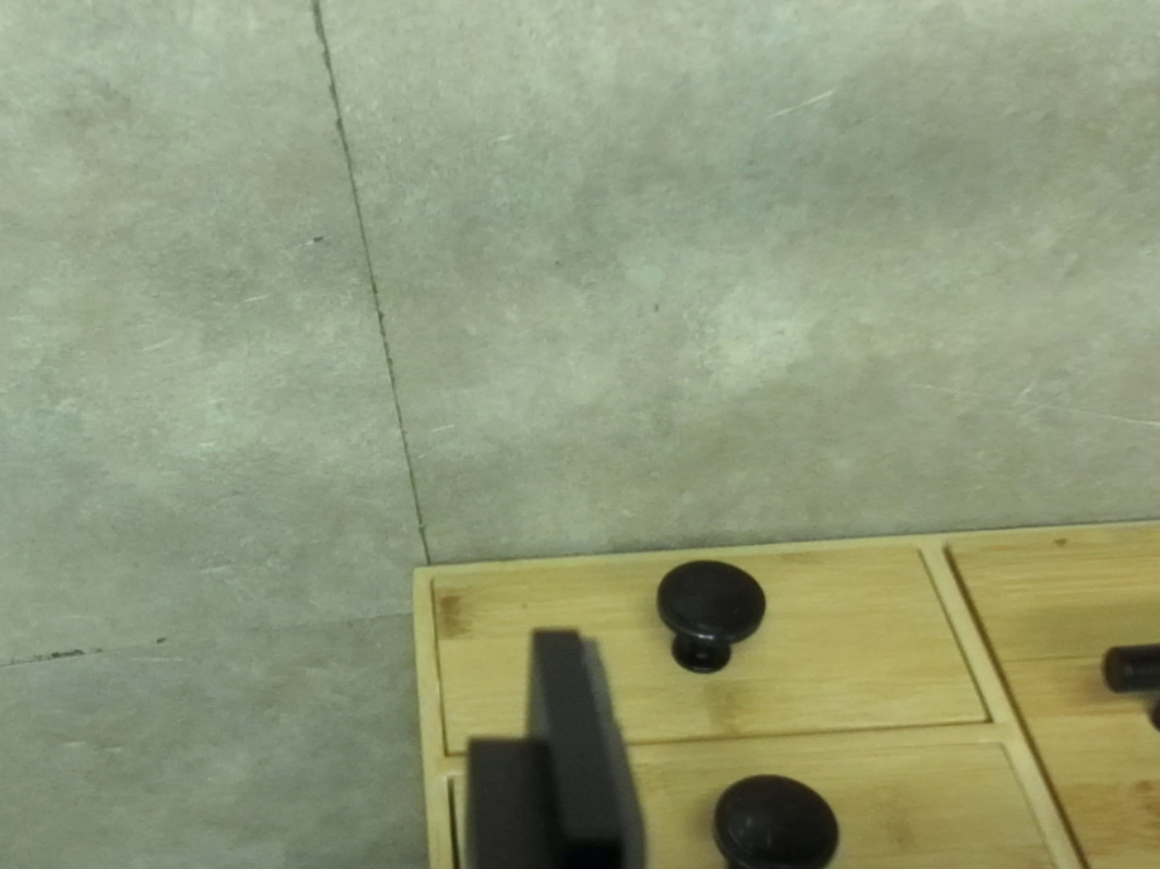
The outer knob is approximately 29 millimeters in width.
